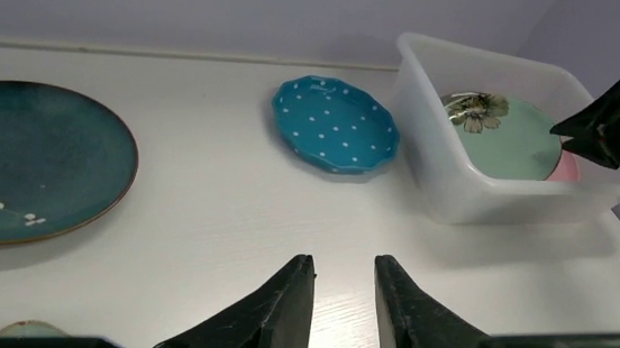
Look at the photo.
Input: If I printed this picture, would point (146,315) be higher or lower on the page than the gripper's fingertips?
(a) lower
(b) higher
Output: (a)
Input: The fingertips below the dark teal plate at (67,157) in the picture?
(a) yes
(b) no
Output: (a)
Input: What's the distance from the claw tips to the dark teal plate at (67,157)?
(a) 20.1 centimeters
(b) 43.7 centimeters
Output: (b)
